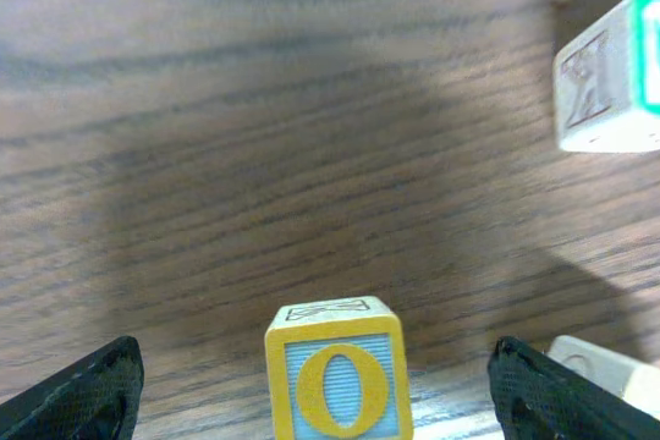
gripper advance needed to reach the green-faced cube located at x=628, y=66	2.6 cm
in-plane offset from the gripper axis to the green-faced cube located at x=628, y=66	7.3 cm right; 6.4 cm up
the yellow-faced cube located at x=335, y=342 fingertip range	1.5 cm
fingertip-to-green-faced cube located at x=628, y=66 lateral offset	7.3 cm right
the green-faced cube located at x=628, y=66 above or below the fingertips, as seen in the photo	above
